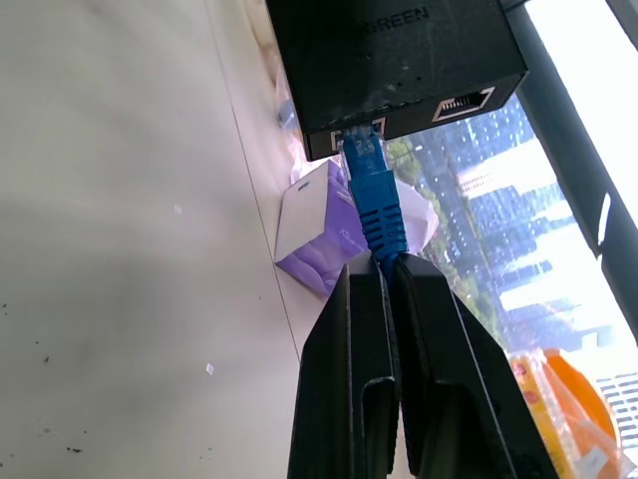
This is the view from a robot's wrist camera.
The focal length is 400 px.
- Give me the depth of point (x=33, y=360). Use a full sentence.
- The distance from the camera to point (x=33, y=360) is 121 mm.
- Distance from camera: which is greater, point (x=268, y=185) or point (x=48, y=456)? Use a full sentence.
- Given point (x=268, y=185) and point (x=48, y=456), the farther one from the lens is point (x=268, y=185).
- Roughly how far is point (x=392, y=340) from point (x=48, y=456) in the actual scene? Use a full sentence.
- Taking depth into account, point (x=392, y=340) and point (x=48, y=456) are 112 mm apart.
- I'd like the distance from the camera to point (x=439, y=285). Use a full sentence.
- The z-distance from the camera to point (x=439, y=285) is 74 mm.
- Tell me the distance between the camera and point (x=394, y=329). Use a full sentence.
- The camera is separated from point (x=394, y=329) by 70 mm.
- Quick check: how far is point (x=439, y=285) from point (x=268, y=185)? Use a full sentence.
- The actual distance between point (x=439, y=285) and point (x=268, y=185) is close to 328 mm.
- Check whether point (x=392, y=340) lies at a greater depth than point (x=249, y=193). Return a boolean.
- false
